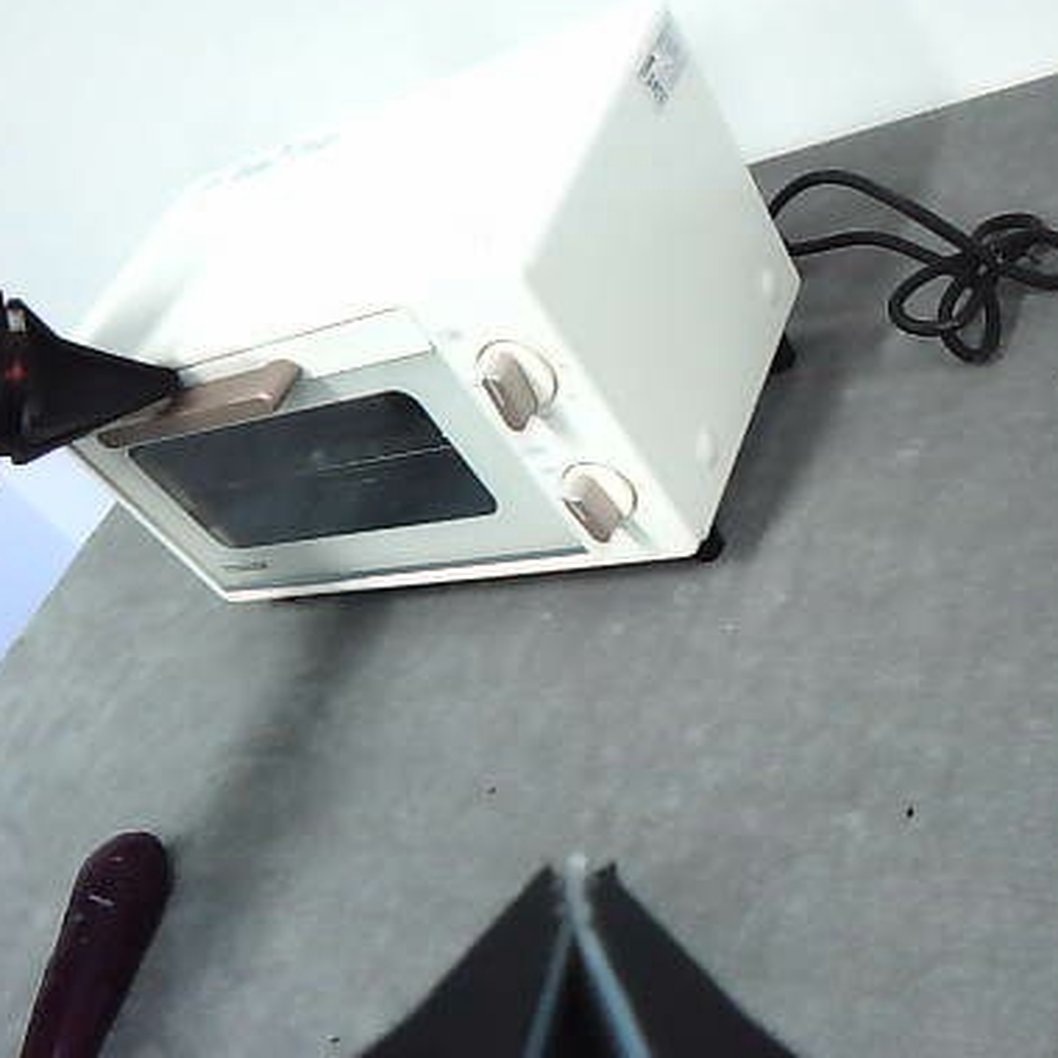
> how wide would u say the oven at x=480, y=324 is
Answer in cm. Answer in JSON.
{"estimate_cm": 26.8}
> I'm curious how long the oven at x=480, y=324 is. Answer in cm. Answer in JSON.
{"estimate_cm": 41.6}
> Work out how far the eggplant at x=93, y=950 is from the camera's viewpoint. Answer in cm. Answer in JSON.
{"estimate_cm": 65.3}
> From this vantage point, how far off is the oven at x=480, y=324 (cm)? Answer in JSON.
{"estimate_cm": 52.7}
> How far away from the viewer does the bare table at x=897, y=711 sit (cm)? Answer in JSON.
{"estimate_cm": 52.5}
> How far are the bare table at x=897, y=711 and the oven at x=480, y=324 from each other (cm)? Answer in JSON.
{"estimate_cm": 23.9}
